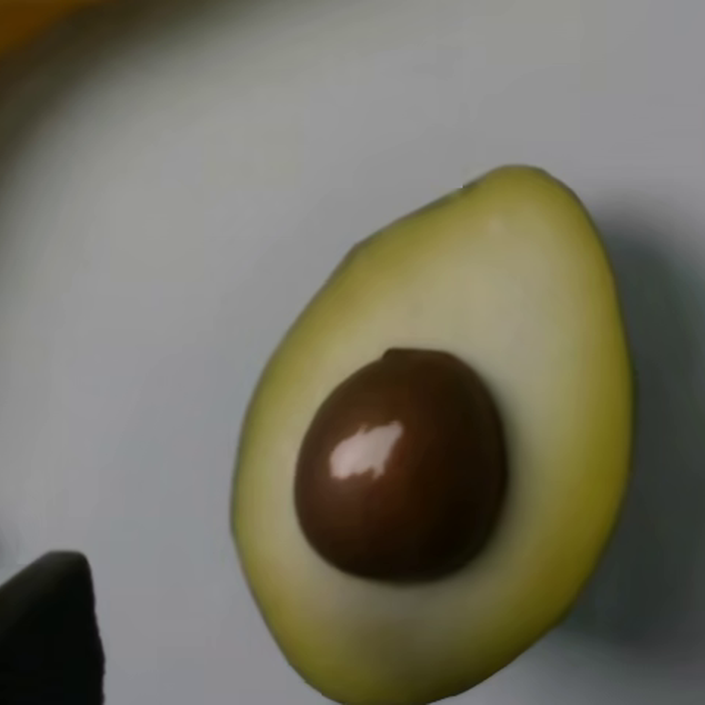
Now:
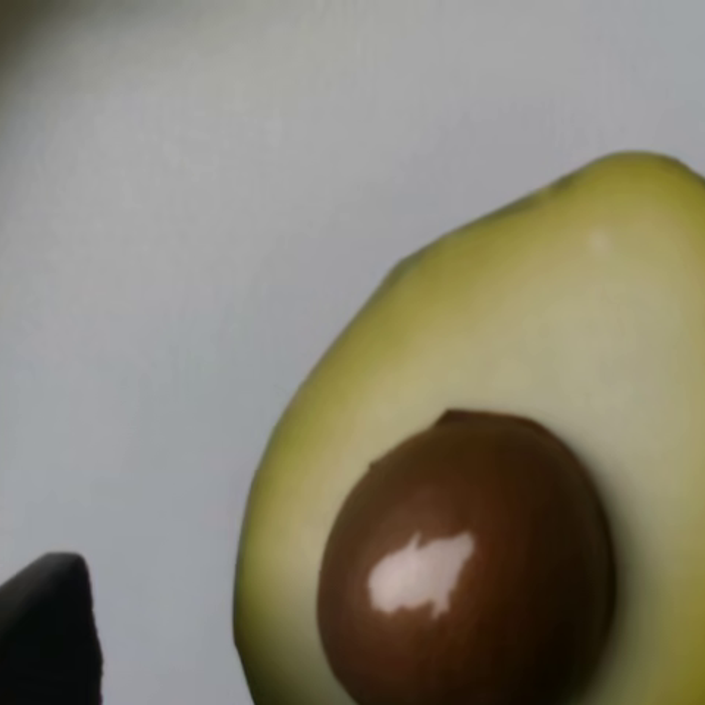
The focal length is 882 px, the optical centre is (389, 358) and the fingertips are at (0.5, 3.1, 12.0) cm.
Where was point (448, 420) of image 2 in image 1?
[389, 354]
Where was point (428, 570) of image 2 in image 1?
[370, 447]
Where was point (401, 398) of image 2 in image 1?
[355, 343]
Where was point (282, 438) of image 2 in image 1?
[268, 379]
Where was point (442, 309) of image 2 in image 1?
[384, 278]
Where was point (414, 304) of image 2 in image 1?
[364, 276]
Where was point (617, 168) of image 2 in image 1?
[504, 175]
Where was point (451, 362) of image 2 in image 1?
[391, 315]
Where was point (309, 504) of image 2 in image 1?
[288, 422]
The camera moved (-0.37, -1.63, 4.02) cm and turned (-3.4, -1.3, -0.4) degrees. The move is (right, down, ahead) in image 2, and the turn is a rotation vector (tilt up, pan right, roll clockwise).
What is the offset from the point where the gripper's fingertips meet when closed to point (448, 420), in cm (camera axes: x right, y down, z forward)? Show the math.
In image 1: (389, 354)
Lens distortion: small
With the camera's turn undone = (389, 354) rotated by (3.4, 1.3, 0.4) degrees = (409, 302)
Parallax in y = 302 − 420 = -118 px
Pixels from centre = 302 − 358 = -56 px
Depth = (focal length × move down − pixels from centre × move ahead) ÷ parallax = (882 × (-1.63) − (-56) × 4.02) ÷ (-118) = (-1437.66 − (-225.12)) ÷ (-118) = -1212.54 ÷ (-118) = 10.3 cm
Right of the camera = (x − centre x) × depth ÷ focal length = (448 − 389) × 10.3 ÷ 882 = 0.7 cm
Down from the camera = (y − centre y) × depth ÷ focal length = (420 − 358) × 10.3 ÷ 882 = 0.7 cm
From the fingertips = (right, down, depth) − fingertips = (0.7, 0.7, 10.3) − (0.5, 3.1, 12.0) = (0.2, -2.4, -1.7) cm
Is that point where the fingertips would close? no
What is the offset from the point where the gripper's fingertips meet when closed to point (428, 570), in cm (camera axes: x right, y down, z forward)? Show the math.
In image 1: (370, 447)
Lens distortion: small
With the camera's turn undone = (370, 447) rotated by (3.4, 1.3, 0.4) degrees = (390, 394)
Parallax in y = 394 − 570 = -176 px
Pixels from centre = 394 − 358 = 36 px
Depth = (focal length × move down − pixels from centre × move ahead) ÷ parallax = (882 × (-1.63) − 36 × 4.02) ÷ (-176) = (-1437.66 − 144.72) ÷ (-176) = -1582.38 ÷ (-176) = 9.0 cm
Right of the camera = (x − centre x) × depth ÷ focal length = (428 − 389) × 9.0 ÷ 882 = 0.4 cm
Down from the camera = (y − centre y) × depth ÷ focal length = (570 − 358) × 9.0 ÷ 882 = 2.2 cm
From the fingertips = (right, down, depth) − fingertips = (0.4, 2.2, 9.0) − (0.5, 3.1, 12.0) = (-0.1, -0.9, -3.0) cm
Is that point where the fingertips would close? no
